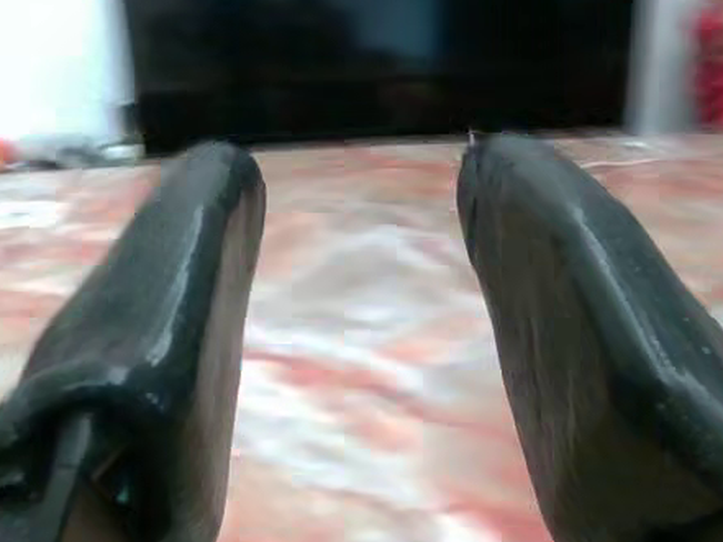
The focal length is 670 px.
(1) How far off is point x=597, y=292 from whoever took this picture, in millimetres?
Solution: The camera is 66 mm from point x=597, y=292.
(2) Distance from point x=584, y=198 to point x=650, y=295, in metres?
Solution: About 0.014 m, straight-line.
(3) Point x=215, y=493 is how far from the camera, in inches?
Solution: Somewhere near 3.1 in.
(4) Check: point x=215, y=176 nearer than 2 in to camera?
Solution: no
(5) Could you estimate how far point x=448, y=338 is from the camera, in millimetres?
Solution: That's 413 mm.
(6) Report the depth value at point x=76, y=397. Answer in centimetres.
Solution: The depth is 6.5 cm.
